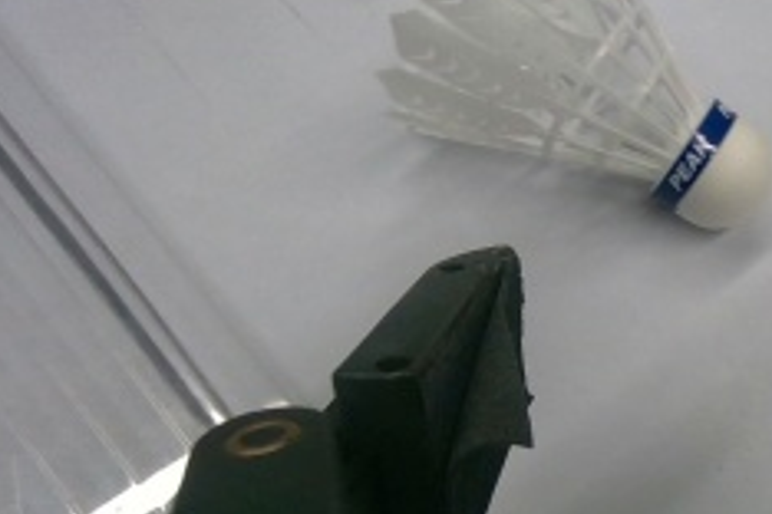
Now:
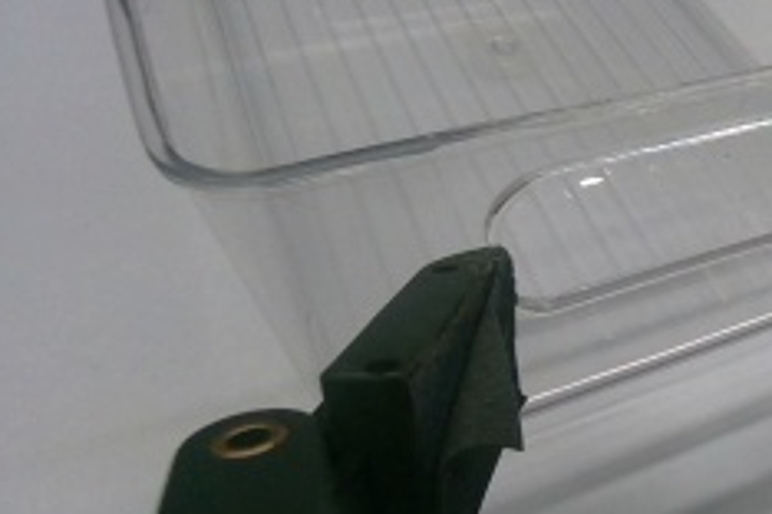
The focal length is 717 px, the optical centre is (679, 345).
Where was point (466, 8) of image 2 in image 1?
out of view
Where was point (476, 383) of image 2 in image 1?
on the gripper
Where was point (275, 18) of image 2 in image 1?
out of view
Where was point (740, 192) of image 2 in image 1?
out of view
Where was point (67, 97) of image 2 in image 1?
out of view
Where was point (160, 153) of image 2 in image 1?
out of view
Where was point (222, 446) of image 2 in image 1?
on the gripper
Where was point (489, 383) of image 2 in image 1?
on the gripper
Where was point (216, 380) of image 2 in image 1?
out of view
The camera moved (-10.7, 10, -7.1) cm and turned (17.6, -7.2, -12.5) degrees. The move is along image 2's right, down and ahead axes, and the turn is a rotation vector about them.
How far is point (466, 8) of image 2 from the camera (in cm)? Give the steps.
Match in image 1: out of view, so can't triangulate
Estimated depth ≈ 23.5 cm
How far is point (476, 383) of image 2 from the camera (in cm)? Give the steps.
Match in image 1: it moves with the camera, so can't triangulate
Estimated depth ≈ 8.8 cm
